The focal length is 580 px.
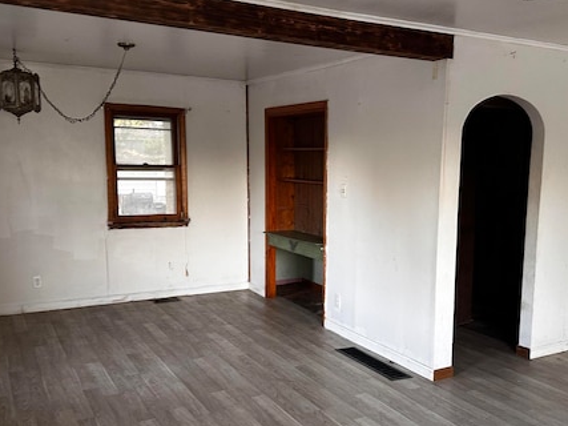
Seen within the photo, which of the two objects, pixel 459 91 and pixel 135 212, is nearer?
pixel 459 91

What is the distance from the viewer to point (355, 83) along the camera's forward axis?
4.90 metres

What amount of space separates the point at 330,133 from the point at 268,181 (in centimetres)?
146

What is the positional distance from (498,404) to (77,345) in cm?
341

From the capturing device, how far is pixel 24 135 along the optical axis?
599cm

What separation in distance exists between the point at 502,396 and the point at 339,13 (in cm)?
269

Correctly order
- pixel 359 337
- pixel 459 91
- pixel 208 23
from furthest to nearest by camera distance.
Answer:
1. pixel 359 337
2. pixel 459 91
3. pixel 208 23

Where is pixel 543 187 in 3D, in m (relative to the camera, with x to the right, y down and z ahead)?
(2.02, -0.20, 4.40)

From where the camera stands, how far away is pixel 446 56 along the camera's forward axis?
3871mm

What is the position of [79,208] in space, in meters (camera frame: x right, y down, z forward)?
(-2.09, -0.04, 6.22)

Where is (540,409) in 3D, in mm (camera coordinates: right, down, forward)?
(1662, 1271, 3579)

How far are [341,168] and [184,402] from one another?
240 centimetres

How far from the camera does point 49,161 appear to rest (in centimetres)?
608

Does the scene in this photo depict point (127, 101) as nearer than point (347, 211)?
No

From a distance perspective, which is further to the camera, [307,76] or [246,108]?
[246,108]

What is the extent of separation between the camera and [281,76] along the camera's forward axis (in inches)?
242

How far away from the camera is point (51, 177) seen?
6.09 meters

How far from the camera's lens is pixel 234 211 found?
22.9 feet

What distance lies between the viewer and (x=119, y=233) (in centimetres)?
642

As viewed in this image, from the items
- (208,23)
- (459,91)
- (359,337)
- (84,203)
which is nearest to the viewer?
(208,23)

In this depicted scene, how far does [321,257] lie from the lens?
18.4 feet

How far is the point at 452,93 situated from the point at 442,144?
35 centimetres

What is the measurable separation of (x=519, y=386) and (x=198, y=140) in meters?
4.32
